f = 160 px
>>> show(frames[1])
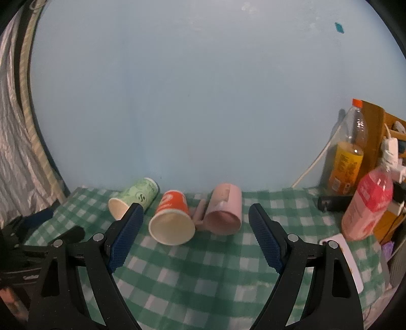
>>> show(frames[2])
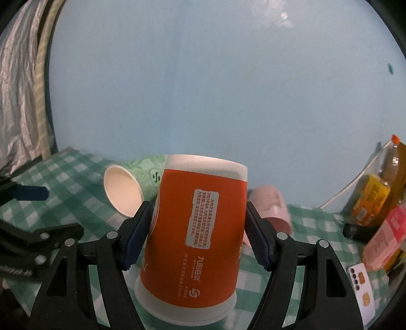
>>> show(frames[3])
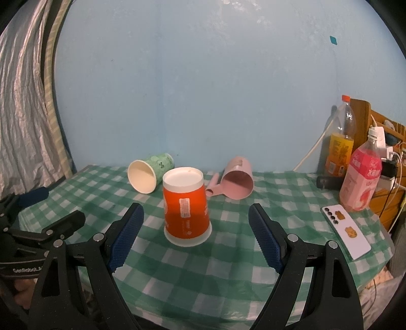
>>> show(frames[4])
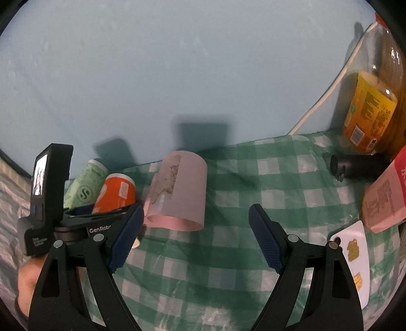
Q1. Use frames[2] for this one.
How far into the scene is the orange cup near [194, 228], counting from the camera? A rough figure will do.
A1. approximately 81 mm

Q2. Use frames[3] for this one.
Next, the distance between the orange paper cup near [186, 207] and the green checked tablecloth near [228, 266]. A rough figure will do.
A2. approximately 108 mm

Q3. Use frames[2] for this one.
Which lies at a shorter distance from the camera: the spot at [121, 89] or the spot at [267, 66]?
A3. the spot at [267, 66]

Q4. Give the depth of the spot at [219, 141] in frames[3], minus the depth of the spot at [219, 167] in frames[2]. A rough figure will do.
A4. 352 mm

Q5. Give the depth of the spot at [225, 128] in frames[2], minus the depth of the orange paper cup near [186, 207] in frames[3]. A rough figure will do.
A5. 84 mm

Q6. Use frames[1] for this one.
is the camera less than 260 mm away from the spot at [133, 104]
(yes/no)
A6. no

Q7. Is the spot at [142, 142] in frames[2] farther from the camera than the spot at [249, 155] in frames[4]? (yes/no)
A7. yes

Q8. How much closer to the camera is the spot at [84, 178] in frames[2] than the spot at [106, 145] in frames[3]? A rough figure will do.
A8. 232 mm

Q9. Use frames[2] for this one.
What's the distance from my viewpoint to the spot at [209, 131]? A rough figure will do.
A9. approximately 299 mm

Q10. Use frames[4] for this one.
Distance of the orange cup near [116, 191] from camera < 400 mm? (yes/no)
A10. yes

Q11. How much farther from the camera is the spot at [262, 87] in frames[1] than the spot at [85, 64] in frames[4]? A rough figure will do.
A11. 143 mm

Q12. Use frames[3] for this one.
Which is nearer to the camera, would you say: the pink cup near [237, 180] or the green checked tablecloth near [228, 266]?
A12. the green checked tablecloth

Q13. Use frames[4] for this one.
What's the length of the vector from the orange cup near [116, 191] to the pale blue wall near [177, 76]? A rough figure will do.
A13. approximately 185 mm

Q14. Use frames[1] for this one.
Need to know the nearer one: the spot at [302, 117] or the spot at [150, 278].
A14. the spot at [150, 278]

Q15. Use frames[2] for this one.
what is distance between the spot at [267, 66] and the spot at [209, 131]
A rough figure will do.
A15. approximately 169 mm

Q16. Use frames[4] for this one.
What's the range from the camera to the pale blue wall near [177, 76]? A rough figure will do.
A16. approximately 177 mm

